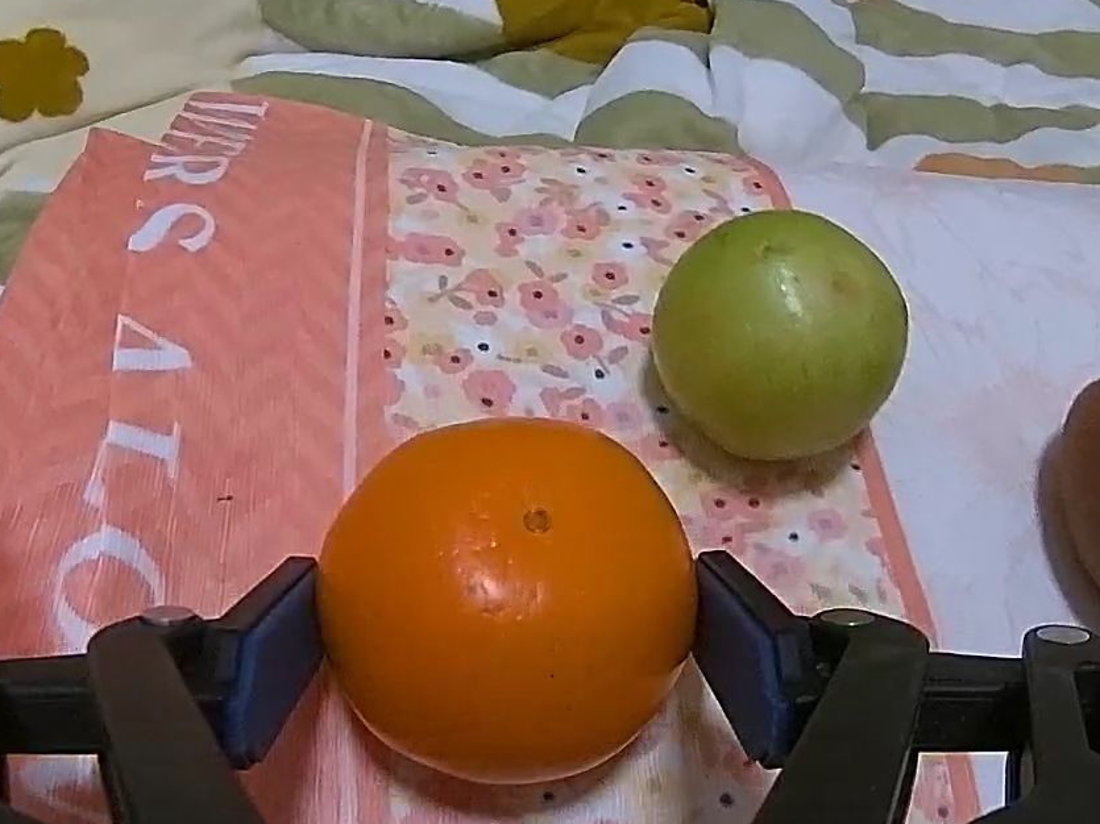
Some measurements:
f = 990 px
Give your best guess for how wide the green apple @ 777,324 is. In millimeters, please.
My estimate is 51 millimeters.
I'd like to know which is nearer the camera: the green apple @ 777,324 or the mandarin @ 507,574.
The mandarin is closest.
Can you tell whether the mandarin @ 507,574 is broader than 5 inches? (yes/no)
no
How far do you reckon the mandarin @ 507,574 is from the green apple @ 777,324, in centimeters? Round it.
That's roughly 8 centimeters.
